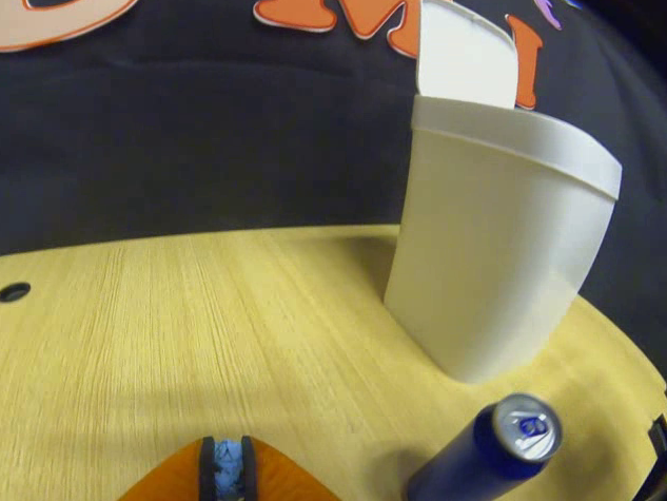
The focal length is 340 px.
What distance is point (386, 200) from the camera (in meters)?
0.526

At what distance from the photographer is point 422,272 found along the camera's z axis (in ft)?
1.112

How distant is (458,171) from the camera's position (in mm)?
278

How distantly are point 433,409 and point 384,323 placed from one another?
4.91 inches

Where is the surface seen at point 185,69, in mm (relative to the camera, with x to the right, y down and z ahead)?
(-137, -234, 297)

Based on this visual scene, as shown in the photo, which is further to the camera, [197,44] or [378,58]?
[378,58]

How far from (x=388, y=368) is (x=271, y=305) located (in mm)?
143

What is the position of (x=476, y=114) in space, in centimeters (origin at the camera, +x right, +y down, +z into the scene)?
(12.6, -12.6, 23.9)

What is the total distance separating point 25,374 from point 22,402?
0.122 ft

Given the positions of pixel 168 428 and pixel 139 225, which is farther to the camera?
pixel 139 225

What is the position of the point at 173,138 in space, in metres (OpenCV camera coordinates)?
(-0.172, -0.154, 0.340)

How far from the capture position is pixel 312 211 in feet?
1.613

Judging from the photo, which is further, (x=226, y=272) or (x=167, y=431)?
(x=226, y=272)

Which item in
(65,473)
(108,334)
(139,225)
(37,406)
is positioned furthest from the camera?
(139,225)

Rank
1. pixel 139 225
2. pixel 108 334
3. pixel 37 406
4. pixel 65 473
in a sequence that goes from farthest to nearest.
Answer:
pixel 139 225
pixel 108 334
pixel 37 406
pixel 65 473

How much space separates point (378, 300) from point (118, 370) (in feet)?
0.968

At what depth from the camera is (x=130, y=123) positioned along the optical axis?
0.304 meters

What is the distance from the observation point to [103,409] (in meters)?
0.196

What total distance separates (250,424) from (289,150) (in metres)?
0.351

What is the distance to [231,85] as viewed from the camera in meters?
0.331

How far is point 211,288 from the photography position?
0.351 m

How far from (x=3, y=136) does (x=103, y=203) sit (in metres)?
0.167

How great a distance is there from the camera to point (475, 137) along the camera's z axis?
254 millimetres
